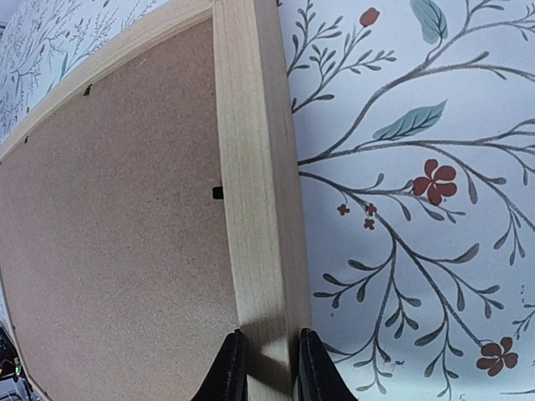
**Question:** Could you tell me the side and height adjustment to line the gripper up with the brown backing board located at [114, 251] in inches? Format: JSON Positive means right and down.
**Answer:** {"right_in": -3.4, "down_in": -0.1}

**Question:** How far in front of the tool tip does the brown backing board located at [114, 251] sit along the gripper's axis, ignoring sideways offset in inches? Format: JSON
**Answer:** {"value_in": 2.0}

